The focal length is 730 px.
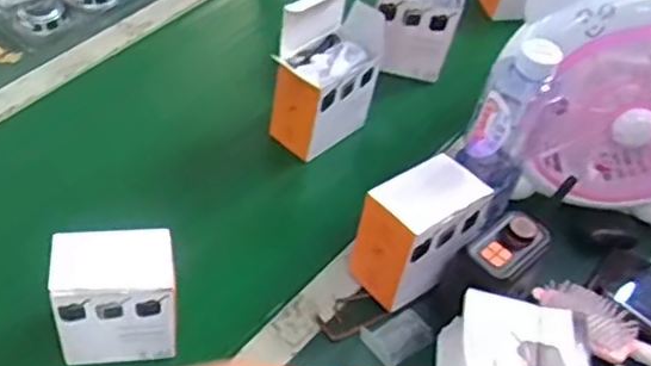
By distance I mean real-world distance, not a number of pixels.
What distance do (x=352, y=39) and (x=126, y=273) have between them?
392 millimetres

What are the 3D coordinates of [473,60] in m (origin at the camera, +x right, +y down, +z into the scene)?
(0.202, -0.171, 1.068)

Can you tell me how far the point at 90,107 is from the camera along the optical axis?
84.3 cm

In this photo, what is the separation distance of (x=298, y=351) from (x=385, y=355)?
78 mm

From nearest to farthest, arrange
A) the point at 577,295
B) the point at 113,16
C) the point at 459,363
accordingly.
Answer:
the point at 459,363 < the point at 577,295 < the point at 113,16

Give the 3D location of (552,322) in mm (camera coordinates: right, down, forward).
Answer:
(187, 118, 640)

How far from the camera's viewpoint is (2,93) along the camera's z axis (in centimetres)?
82.3

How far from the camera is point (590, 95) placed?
0.77 m

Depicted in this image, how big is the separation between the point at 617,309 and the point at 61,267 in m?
0.51

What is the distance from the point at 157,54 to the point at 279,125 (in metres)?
0.19

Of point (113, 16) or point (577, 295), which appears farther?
point (113, 16)

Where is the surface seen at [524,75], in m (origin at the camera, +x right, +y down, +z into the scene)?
(0.159, -0.087, 0.630)

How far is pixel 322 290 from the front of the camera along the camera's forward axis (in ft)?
2.33

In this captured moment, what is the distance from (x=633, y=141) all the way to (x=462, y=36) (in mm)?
378

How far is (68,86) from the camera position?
32.59 inches

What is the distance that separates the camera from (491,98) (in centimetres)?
65.2

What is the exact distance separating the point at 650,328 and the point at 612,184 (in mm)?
182

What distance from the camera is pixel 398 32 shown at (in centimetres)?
92.3

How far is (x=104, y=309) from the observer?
567 millimetres

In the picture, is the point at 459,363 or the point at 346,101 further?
the point at 346,101

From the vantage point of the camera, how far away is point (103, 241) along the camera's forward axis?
58.3 cm

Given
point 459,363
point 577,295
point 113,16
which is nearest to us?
point 459,363

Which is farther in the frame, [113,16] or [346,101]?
[113,16]
